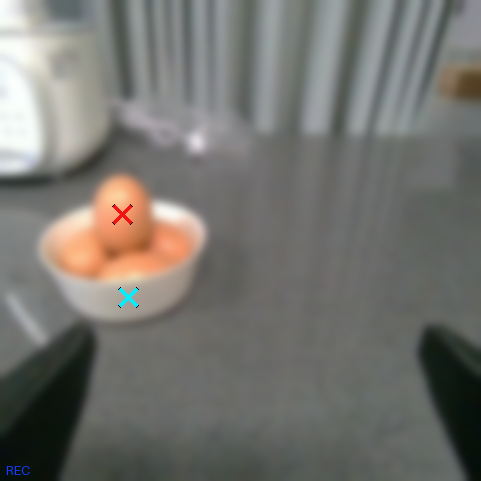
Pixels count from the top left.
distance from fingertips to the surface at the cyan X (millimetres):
168
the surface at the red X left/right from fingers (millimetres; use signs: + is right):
-74
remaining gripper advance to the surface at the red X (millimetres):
170
